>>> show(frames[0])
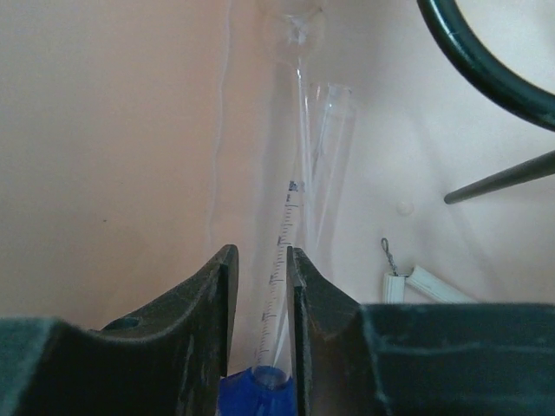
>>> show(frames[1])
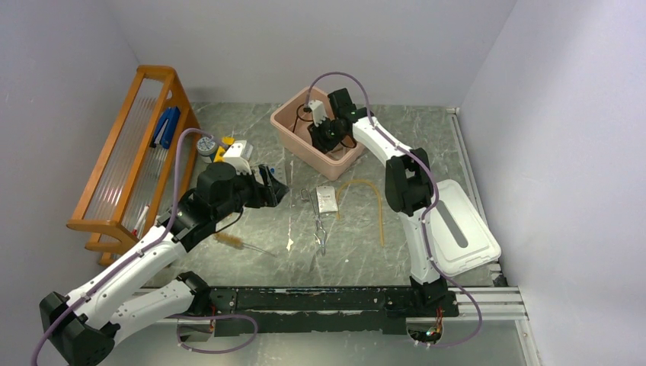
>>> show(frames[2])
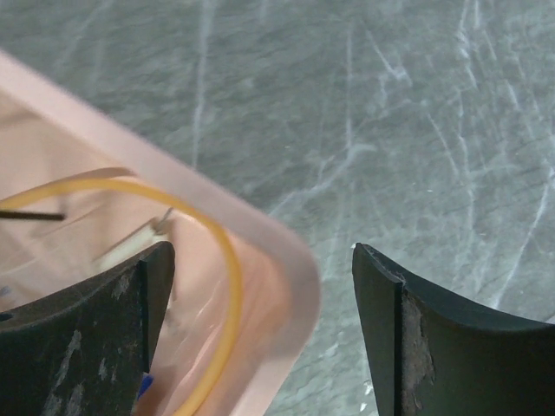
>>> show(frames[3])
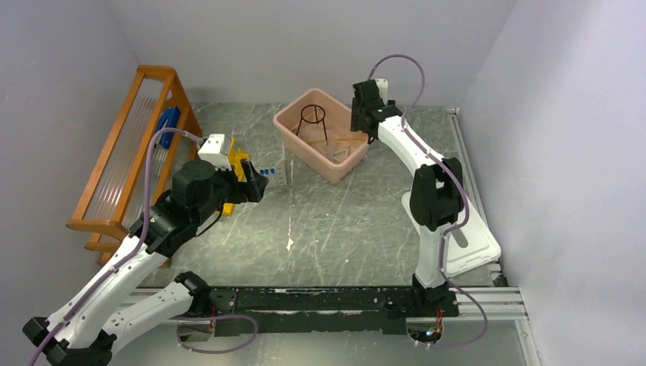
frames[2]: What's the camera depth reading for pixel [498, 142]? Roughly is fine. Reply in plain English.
The depth is 31 centimetres.
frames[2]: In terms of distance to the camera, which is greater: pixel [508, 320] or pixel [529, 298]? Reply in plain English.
Pixel [529, 298] is the farther one.
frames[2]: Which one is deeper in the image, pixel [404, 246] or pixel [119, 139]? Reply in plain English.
Pixel [404, 246] is deeper.
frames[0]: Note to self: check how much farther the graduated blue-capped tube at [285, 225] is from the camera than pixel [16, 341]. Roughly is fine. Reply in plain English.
17 centimetres.
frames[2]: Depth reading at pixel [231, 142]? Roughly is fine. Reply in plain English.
28 centimetres from the camera.
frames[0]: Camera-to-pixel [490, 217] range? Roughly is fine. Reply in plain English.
The camera is 18 centimetres from pixel [490, 217].
